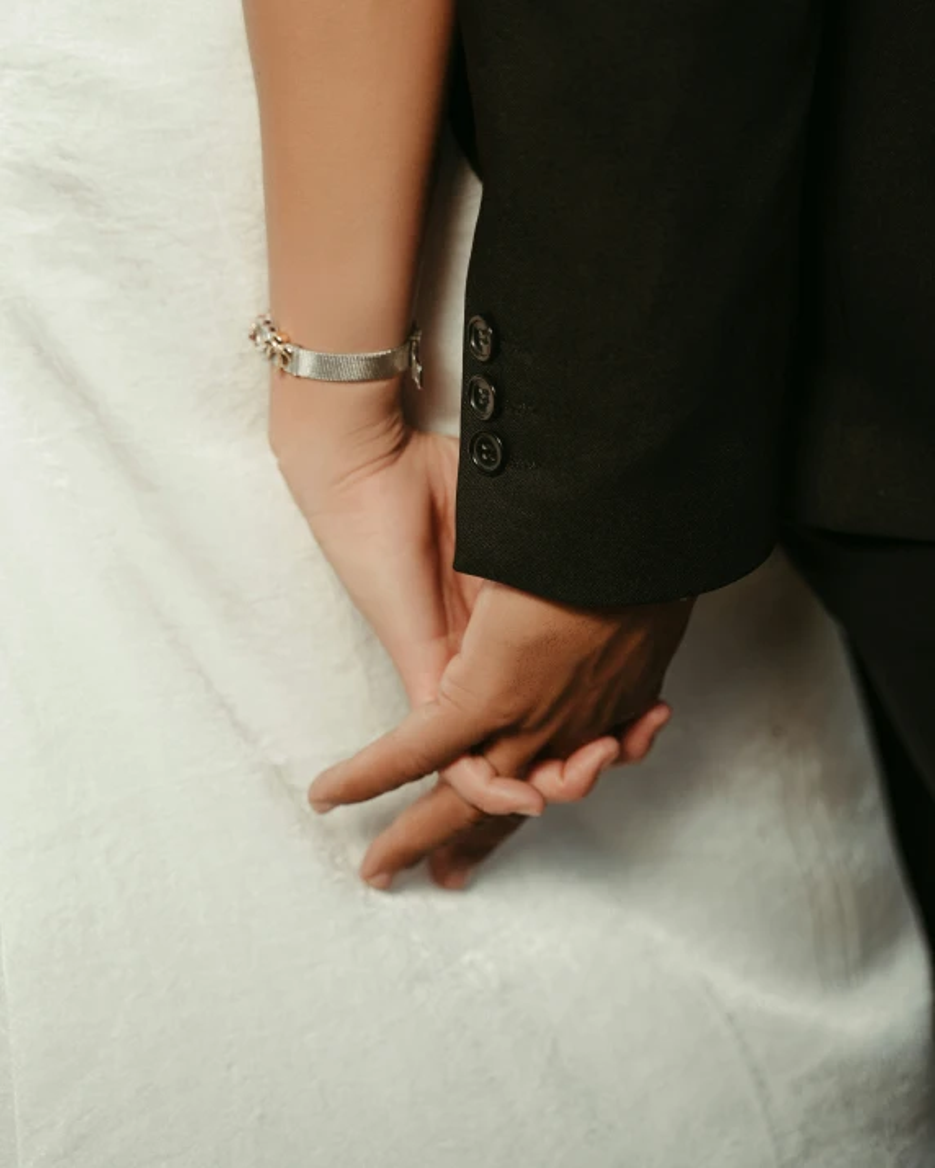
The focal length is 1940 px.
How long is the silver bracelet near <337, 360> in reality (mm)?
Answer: around 65 millimeters
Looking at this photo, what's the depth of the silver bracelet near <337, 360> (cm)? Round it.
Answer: around 74 centimeters
